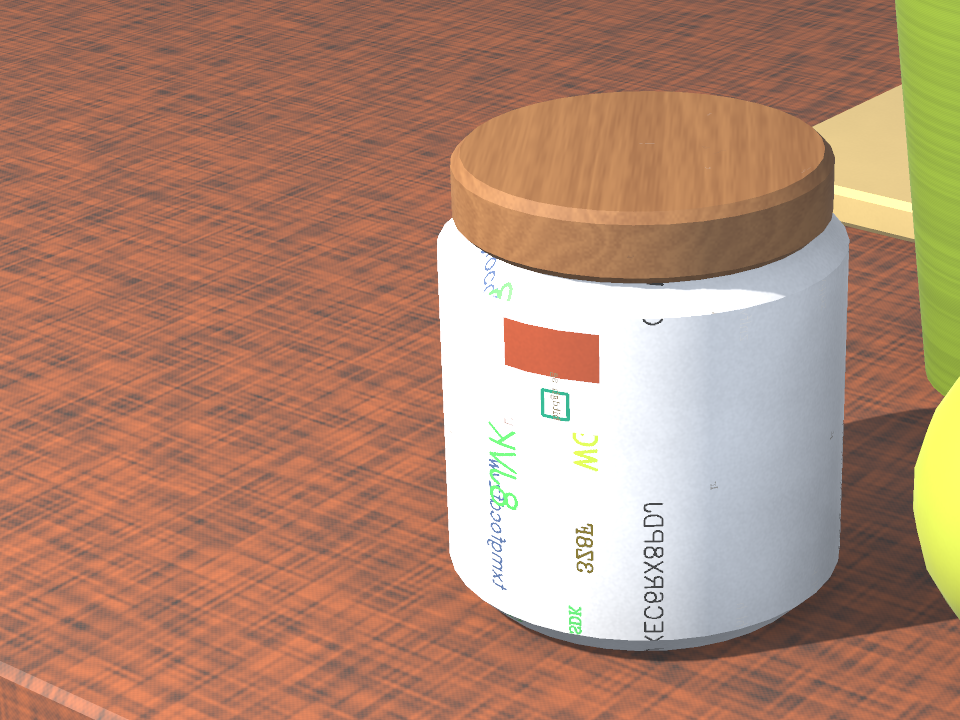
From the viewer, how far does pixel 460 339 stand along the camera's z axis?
500 mm

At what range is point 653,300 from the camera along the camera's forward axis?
0.474 metres

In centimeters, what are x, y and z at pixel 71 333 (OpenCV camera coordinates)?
(-11.2, -0.7, 67.3)

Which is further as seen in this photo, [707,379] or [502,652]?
[502,652]

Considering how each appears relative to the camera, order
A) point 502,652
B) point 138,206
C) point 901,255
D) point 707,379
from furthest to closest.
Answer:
point 138,206 → point 901,255 → point 502,652 → point 707,379

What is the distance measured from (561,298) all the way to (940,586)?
9.5 centimetres

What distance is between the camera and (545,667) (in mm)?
505

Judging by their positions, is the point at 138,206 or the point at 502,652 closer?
the point at 502,652

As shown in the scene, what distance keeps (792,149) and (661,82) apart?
0.366m

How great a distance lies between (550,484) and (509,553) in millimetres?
22

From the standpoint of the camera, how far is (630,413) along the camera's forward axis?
0.481m

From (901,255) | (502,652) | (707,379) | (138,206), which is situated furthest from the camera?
(138,206)

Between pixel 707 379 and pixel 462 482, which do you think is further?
pixel 462 482

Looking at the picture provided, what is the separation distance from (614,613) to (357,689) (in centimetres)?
5.5

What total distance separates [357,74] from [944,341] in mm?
330

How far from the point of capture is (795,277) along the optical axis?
19.04 inches

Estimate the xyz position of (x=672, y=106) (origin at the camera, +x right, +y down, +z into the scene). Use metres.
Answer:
(0.041, -0.054, 0.527)

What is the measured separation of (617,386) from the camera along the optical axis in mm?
479

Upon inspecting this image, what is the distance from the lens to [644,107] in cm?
52.7

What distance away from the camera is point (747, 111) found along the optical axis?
0.522 meters

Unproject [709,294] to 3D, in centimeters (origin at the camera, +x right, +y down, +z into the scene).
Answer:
(4.4, -1.3, 47.5)

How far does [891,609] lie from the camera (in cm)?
52.2

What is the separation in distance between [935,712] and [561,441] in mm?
91
